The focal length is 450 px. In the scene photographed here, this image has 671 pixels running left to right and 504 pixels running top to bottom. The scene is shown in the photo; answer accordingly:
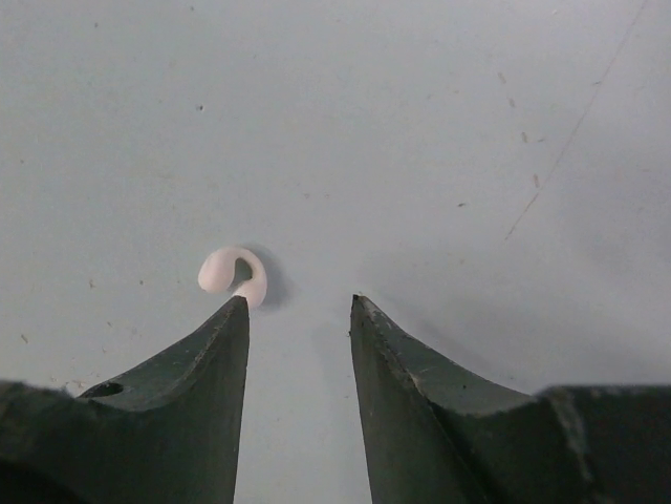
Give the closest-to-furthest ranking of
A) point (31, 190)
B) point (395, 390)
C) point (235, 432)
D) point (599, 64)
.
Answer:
point (395, 390)
point (235, 432)
point (31, 190)
point (599, 64)

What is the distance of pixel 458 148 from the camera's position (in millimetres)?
194

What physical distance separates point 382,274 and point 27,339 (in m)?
0.150

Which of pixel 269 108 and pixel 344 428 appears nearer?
pixel 269 108

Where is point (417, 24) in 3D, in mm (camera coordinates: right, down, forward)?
(33, -91, 184)

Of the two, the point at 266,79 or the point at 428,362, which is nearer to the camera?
the point at 428,362

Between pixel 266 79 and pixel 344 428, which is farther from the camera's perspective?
pixel 344 428

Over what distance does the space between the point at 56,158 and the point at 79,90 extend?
0.090 ft

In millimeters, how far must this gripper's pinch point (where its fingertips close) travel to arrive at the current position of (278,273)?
42

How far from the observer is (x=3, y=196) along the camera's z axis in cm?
16.5

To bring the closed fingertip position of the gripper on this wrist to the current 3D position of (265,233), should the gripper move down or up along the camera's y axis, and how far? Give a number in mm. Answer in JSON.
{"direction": "up", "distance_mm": 25}

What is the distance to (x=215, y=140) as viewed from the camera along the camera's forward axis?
176mm

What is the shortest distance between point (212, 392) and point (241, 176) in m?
0.112

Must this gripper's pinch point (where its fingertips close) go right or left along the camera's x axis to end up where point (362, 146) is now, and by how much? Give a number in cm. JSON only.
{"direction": "right", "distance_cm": 2.3}

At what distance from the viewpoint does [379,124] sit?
18.7 cm

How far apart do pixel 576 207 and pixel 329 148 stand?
0.113 m

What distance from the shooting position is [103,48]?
0.164 m

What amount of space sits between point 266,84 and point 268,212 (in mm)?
50

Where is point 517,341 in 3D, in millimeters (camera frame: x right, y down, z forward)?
(83, 41, 212)

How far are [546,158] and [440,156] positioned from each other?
0.157 ft

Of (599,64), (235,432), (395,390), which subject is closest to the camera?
(395,390)

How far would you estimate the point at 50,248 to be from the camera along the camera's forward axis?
0.560ft

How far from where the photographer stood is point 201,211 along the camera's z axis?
0.587ft

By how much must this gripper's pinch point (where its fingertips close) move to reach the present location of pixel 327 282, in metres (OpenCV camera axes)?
(0.009, -0.005, 0.044)

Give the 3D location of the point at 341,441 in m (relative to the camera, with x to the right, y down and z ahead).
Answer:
(0.002, 0.086, 0.205)

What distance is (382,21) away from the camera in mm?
181

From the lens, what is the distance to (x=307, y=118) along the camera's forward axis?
18.1cm
